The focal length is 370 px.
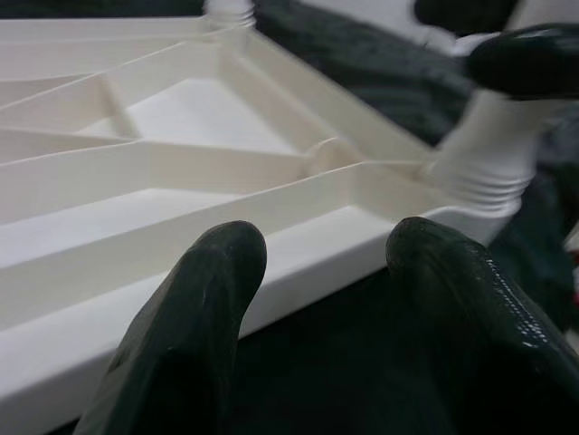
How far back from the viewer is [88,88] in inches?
9.34

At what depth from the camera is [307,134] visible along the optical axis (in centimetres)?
25.5

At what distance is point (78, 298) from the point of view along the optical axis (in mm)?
147

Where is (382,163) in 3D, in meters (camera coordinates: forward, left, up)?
(0.206, -0.050, 0.030)

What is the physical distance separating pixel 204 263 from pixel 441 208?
0.132m

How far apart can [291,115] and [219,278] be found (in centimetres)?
21.2

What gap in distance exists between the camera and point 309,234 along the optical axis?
19.1cm

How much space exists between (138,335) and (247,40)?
1.060 ft

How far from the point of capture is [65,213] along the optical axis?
19.2cm

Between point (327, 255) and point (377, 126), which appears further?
point (377, 126)

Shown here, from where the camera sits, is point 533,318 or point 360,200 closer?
point 533,318

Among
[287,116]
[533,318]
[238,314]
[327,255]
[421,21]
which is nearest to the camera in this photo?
[533,318]

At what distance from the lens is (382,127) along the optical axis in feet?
0.746

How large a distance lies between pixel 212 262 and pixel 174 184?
15.2 centimetres

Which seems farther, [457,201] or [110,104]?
[110,104]

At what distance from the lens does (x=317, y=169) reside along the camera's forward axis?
227 mm

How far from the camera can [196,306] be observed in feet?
0.202

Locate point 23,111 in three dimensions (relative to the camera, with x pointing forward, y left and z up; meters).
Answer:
(0.211, 0.154, 0.060)

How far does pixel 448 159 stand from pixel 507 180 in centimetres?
2.7

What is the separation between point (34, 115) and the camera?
216 millimetres

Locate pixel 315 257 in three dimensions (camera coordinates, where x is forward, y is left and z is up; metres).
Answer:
(0.149, -0.009, -0.016)

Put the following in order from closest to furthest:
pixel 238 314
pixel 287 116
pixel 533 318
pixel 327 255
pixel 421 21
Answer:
pixel 533 318, pixel 238 314, pixel 327 255, pixel 421 21, pixel 287 116
